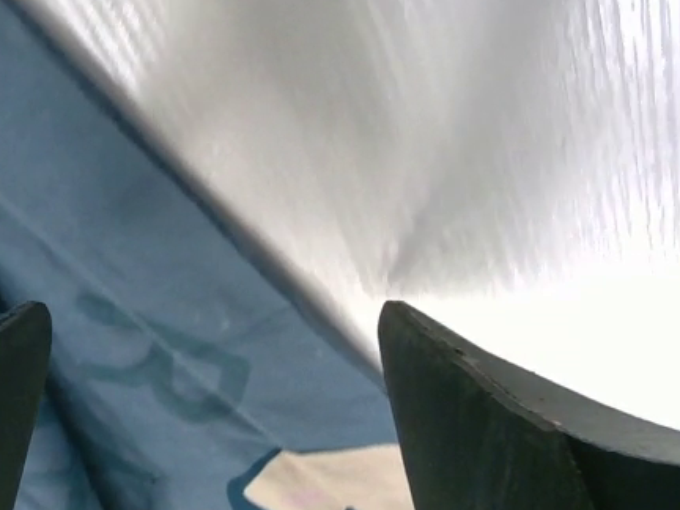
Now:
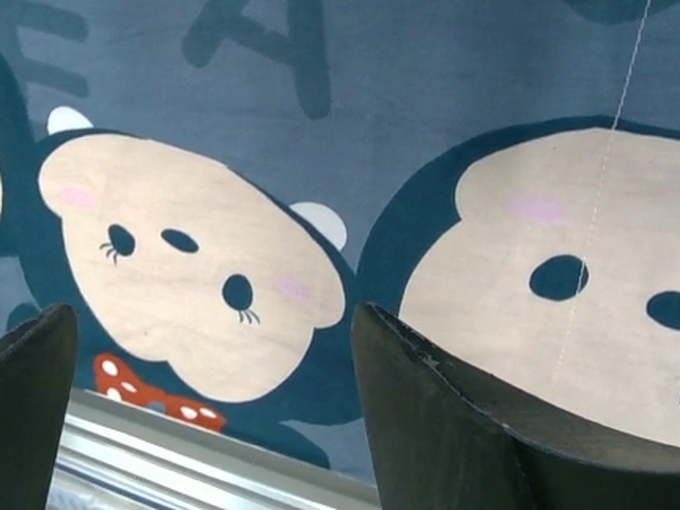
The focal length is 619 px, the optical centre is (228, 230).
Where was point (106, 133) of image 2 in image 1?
out of view
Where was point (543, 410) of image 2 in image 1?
on the gripper
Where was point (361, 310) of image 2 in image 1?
on the gripper
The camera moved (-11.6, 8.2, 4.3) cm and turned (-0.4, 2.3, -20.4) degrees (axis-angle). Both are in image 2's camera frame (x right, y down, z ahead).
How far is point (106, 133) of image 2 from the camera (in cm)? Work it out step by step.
In image 1: out of view, so can't triangulate
Depth ≈ 23.4 cm
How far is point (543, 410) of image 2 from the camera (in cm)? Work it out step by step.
In image 1: it moves with the camera, so can't triangulate
Depth ≈ 8.5 cm
